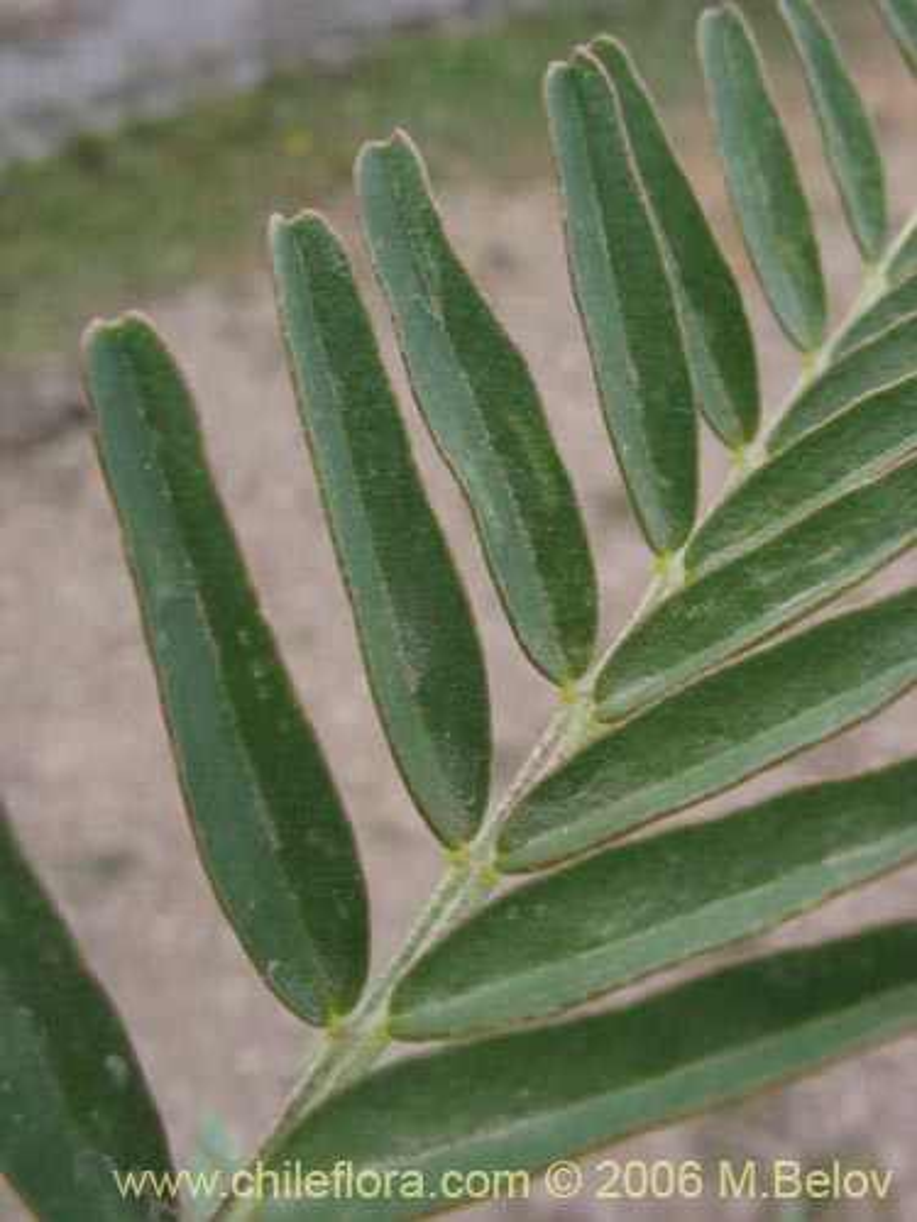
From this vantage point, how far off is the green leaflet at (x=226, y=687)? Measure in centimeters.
Approximately 9.6 centimeters.
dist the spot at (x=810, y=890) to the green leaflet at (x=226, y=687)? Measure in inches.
Approximately 0.9 inches.
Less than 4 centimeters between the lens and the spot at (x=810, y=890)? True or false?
False.
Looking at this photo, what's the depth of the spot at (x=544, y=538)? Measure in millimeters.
Approximately 106 millimeters.
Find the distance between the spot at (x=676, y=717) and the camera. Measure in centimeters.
Approximately 9.7 centimeters.
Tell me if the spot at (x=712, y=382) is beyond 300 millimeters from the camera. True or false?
False.
